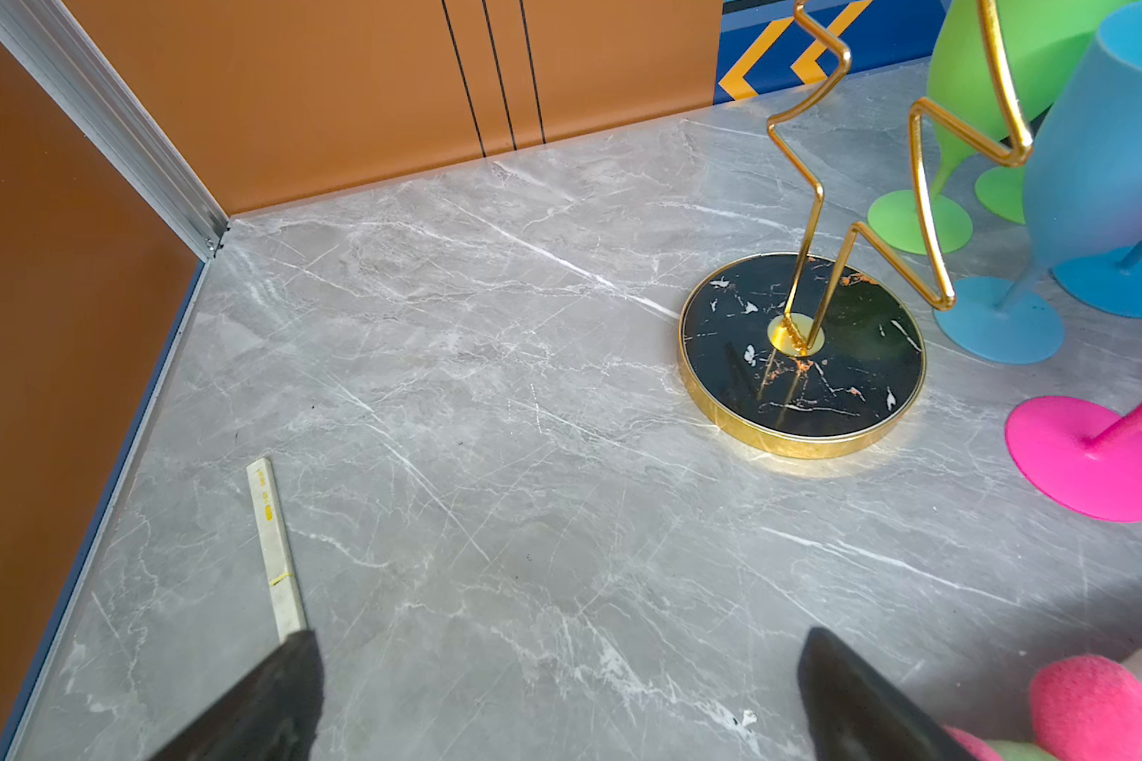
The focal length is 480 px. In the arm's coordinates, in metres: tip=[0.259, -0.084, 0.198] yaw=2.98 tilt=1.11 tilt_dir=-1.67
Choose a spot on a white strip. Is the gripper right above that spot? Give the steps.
White strip: at (288, 612)
Spot straight below the gripper: (603, 726)
Error right in the image: about -0.184 m
Error up in the image: about 0.055 m
Image right, in the arm's axes = (cos(yaw), sin(yaw)) = (cos(2.98), sin(2.98)) = (-0.987, 0.161)
Image up, in the arm's axes = (-sin(yaw), cos(yaw)) = (-0.161, -0.987)
Move = error right * image right + error up * image up = -0.184 * (-0.987, 0.161) + 0.055 * (-0.161, -0.987) = (0.173, -0.084) m
New position = tip + move = (0.259, -0.084) + (0.173, -0.084) = (0.432, -0.168) m
Distance to move = sqrt(0.173^2 + (-0.084)^2) = 0.192 m
Lined up (within 0.02 m)? 0.192 >= 0.02, so no
